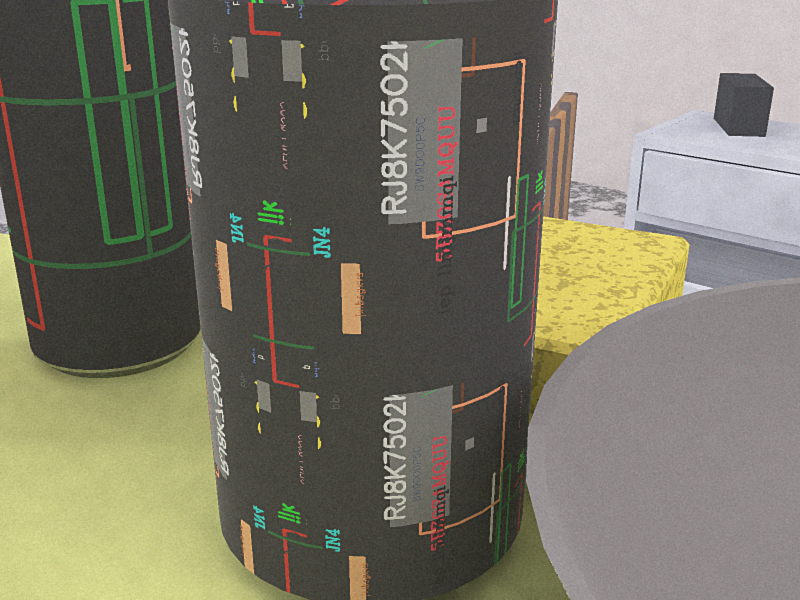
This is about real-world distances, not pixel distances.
distance from point x=435, y=486 to point x=543, y=260:
0.11 metres
point x=295, y=344 camera distance:
0.15 metres
closest between point x=543, y=260 and point x=753, y=349:
point x=753, y=349
point x=286, y=461 to point x=553, y=192 straight line:
2.13 metres
depth margin point x=553, y=192 over point x=435, y=486:
2.07 metres
camera range to point x=54, y=150:
0.24 metres
